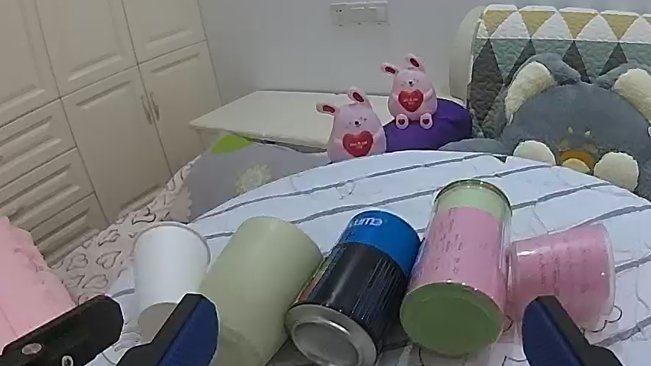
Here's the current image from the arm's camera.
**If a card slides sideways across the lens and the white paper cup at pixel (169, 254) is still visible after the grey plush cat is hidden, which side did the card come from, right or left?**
right

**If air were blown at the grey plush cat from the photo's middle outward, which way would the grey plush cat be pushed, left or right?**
right

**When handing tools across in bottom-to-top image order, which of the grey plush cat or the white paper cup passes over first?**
the white paper cup

